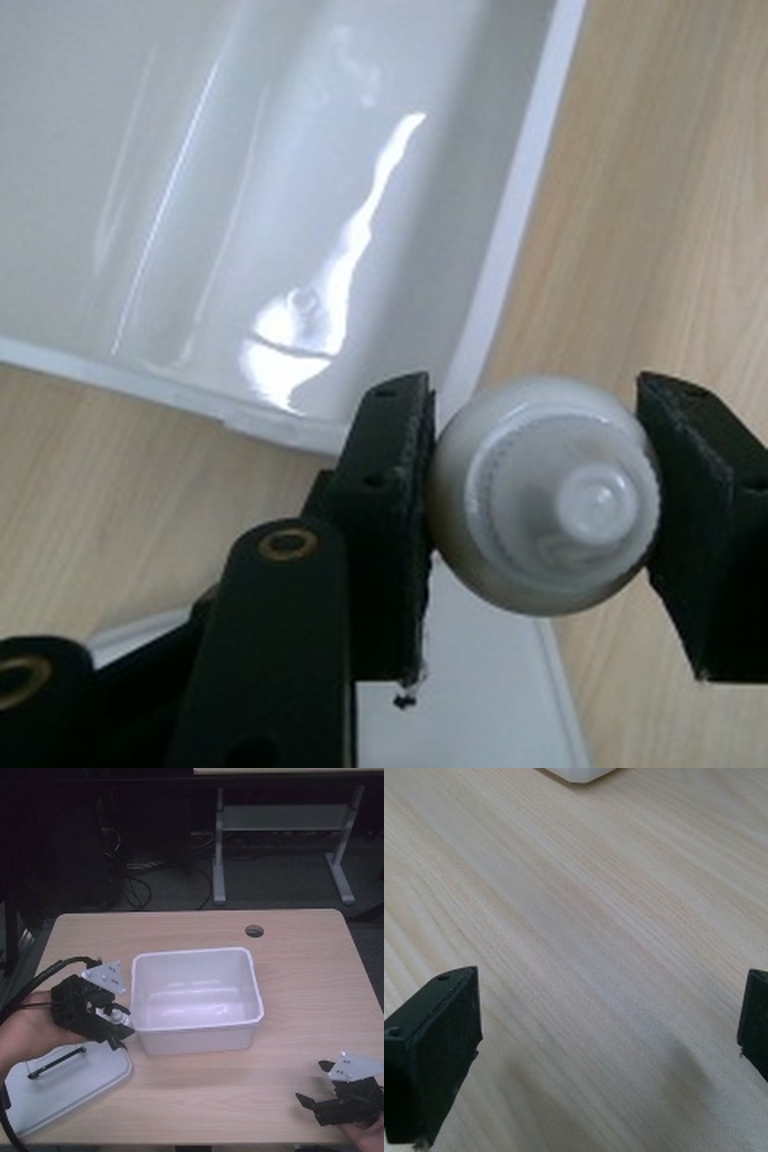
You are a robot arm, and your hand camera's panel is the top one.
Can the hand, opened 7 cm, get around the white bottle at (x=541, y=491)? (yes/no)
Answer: Yes.
